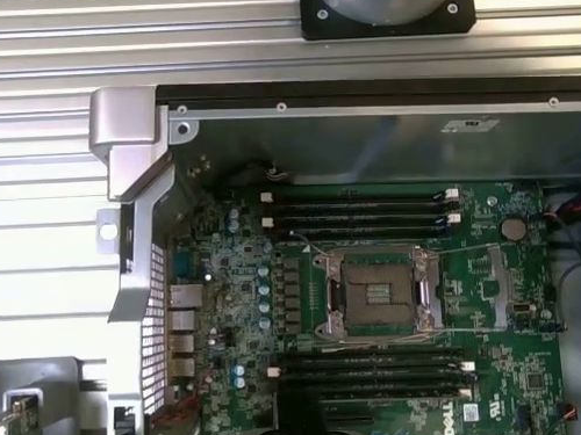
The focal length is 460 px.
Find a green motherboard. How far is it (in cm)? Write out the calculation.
Pixel: (397, 302)
Edges: (171, 336), (557, 336)
Span in pixels = 557 − 171 = 386 px
Physical span ≈ 30.3 cm
Depth = focal length × physical span / span in pixels = 460 × 30.3 / 386 = 36.1 cm
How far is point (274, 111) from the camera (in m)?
0.228
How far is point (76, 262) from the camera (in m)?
0.393
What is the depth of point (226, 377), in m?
0.358
